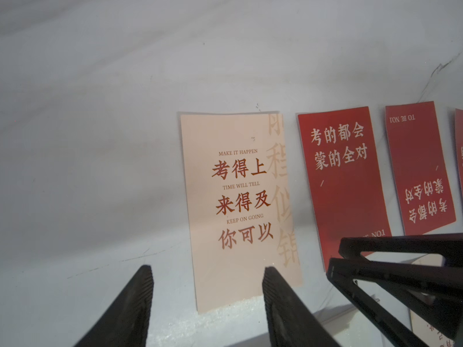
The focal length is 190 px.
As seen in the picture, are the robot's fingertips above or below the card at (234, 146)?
below
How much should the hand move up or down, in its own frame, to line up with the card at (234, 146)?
up by 29 mm
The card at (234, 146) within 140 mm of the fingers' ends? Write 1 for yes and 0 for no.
1
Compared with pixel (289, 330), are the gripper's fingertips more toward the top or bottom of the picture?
top
